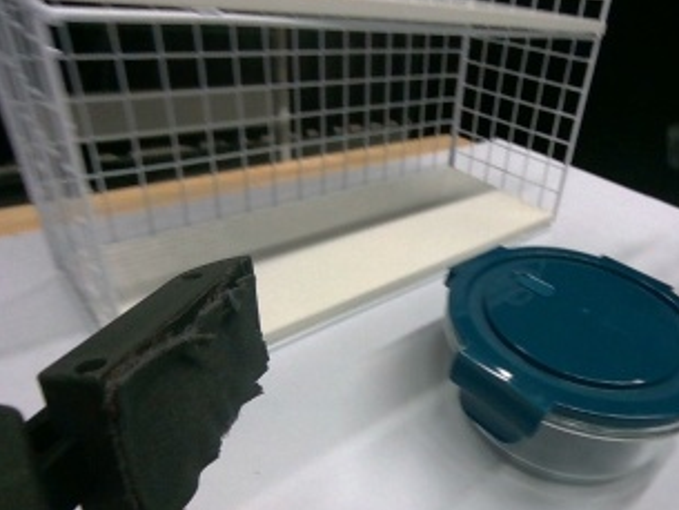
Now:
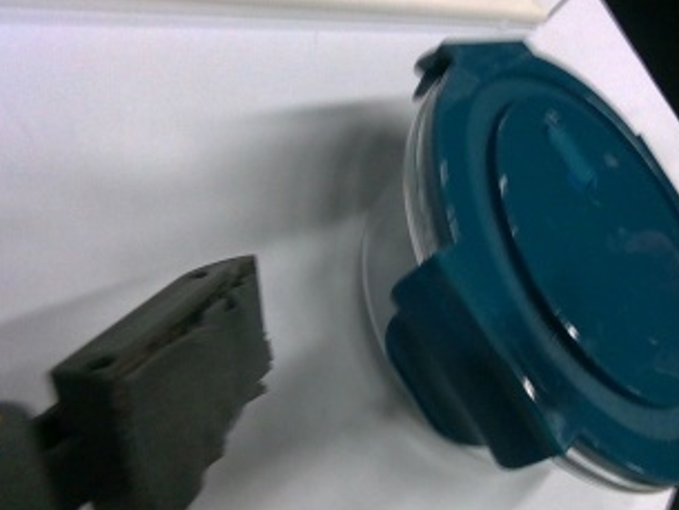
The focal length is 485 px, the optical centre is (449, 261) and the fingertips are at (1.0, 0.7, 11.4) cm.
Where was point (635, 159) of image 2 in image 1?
[596, 267]
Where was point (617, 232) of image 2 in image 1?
[581, 311]
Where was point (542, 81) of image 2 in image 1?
[515, 259]
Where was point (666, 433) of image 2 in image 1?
[646, 397]
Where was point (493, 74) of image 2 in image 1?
[479, 270]
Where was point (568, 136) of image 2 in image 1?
[534, 276]
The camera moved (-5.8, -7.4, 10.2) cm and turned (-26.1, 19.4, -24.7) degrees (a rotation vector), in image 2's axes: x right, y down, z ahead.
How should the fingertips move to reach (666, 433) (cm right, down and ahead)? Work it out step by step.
Match in image 1: (646, 397)
Lens distortion: small
Corrected for the turn = (646, 397) rotated by (26.1, -19.4, 24.7) degrees = (449, 204)
Parallax in y = 204 − 433 = -229 px
Pixels from centre = 204 − 261 = -57 px
Depth = (focal length × move down − pixels from centre × move ahead) ÷ parallax = (485 × (-7.4) − (-57) × 10.2) ÷ (-229) = (-3589 − (-581.4)) ÷ (-229) = -3007.6 ÷ (-229) = 13.1 cm
Right of the camera = (x − centre x) × depth ÷ focal length = (666 − 449) × 13.1 ÷ 485 = 5.9 cm
Down from the camera = (y − centre y) × depth ÷ focal length = (433 − 261) × 13.1 ÷ 485 = 4.6 cm
From the fingertips = (right, down, depth) − fingertips = (5.9, 4.6, 13.1) − (1.0, 0.7, 11.4) = (4.9, 3.9, 1.7) cm
Between the fingers? no
